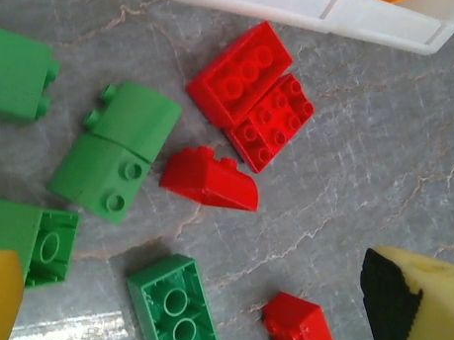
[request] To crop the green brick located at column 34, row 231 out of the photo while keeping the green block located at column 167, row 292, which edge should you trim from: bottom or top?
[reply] top
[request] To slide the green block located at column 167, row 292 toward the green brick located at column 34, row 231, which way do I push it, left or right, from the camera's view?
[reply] left
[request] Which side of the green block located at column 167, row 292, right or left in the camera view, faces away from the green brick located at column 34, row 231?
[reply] right
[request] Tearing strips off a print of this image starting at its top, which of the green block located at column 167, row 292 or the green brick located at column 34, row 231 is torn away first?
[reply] the green brick
